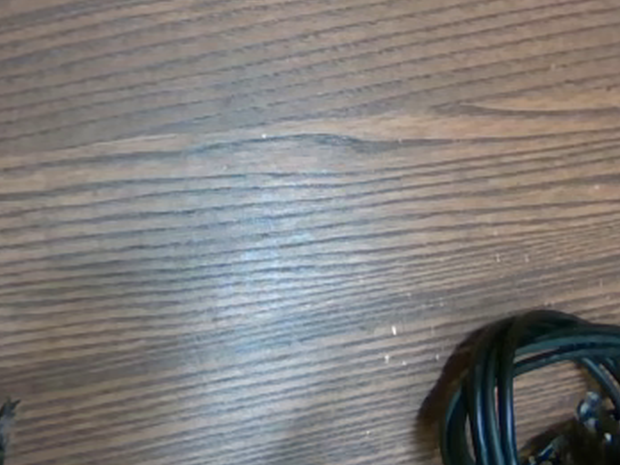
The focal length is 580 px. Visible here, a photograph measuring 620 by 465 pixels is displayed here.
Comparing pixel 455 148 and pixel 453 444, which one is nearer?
pixel 453 444

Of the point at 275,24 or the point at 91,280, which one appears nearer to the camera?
the point at 91,280

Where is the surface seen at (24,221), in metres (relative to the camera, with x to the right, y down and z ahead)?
(-0.097, -0.004, 0.193)

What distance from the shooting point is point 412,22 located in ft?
0.804

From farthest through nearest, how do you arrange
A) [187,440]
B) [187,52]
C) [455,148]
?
[455,148]
[187,52]
[187,440]

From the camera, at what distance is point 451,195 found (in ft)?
0.770

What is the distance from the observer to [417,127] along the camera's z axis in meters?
0.236

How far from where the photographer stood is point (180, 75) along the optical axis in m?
0.216

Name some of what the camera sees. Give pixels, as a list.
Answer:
- coil (556, 426)

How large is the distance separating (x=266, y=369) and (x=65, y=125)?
0.368 feet

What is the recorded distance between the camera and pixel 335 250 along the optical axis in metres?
0.218

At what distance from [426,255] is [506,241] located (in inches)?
1.42

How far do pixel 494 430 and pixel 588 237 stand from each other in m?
0.101

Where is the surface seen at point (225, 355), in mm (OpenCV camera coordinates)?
(-30, 43, 202)

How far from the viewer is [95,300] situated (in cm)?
19.4

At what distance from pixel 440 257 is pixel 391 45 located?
0.090m

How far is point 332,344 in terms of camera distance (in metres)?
0.212

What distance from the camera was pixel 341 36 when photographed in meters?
0.236
